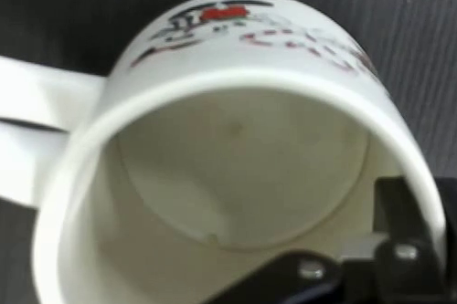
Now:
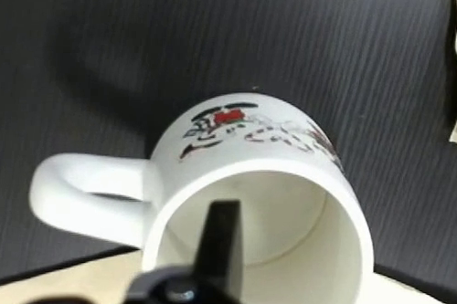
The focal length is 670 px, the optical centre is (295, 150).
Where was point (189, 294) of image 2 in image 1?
on the gripper
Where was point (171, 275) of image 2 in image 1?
on the gripper
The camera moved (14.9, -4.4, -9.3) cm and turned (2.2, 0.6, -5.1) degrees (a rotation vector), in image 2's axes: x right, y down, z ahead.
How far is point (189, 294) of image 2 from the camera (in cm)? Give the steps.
Match in image 1: it moves with the camera, so can't triangulate
Estimated depth ≈ 11.4 cm
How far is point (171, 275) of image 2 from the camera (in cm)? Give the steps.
Match in image 1: it moves with the camera, so can't triangulate
Estimated depth ≈ 11.7 cm
